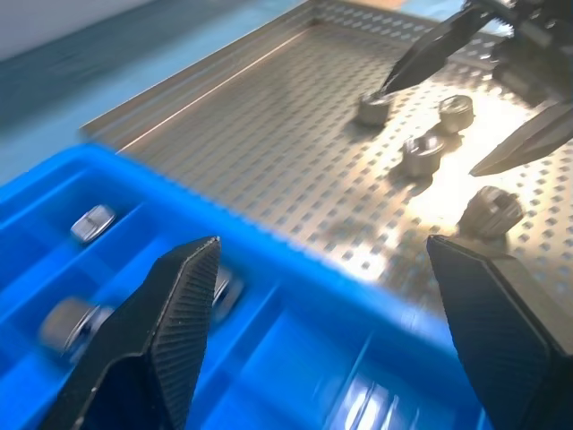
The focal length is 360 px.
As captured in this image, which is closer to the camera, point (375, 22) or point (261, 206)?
point (261, 206)

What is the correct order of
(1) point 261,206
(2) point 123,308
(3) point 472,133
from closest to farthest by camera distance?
(2) point 123,308
(1) point 261,206
(3) point 472,133

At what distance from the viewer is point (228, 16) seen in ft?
1.831

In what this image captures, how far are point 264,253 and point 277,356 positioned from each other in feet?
0.203

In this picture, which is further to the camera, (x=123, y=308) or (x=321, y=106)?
(x=321, y=106)

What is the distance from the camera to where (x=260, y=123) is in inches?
14.72

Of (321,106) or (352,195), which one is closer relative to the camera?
(352,195)

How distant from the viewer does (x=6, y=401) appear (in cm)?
18.6

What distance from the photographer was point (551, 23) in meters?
0.182

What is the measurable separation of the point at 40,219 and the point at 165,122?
0.587 ft

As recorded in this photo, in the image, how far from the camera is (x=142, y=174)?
23.6 cm

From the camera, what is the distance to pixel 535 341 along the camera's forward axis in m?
0.061

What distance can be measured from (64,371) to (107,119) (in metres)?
0.232

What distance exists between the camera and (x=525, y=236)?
268 mm

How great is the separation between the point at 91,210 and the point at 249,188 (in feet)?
0.407

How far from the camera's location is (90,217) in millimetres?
248

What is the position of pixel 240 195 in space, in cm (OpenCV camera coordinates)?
(-4.0, -1.8, 30.3)

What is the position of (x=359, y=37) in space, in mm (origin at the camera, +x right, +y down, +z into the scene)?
(105, -259, 504)

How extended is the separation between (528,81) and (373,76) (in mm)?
248

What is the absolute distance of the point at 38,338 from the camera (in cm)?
19.4

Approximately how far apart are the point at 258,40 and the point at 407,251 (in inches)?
13.65

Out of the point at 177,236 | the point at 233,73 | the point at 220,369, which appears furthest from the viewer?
the point at 233,73

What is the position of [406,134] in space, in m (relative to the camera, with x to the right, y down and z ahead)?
(0.121, -0.083, 0.357)
